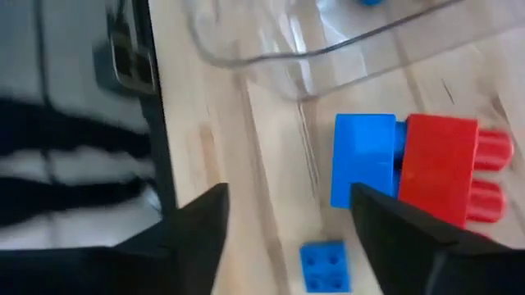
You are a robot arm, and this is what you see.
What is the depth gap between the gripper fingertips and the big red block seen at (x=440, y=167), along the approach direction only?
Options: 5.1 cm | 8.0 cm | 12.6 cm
5.1 cm

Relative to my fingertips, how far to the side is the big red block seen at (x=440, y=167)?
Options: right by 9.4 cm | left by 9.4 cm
right by 9.4 cm

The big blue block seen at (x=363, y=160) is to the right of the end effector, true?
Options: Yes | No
Yes

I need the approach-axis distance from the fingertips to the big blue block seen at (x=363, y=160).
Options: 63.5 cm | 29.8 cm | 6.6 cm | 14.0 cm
6.6 cm

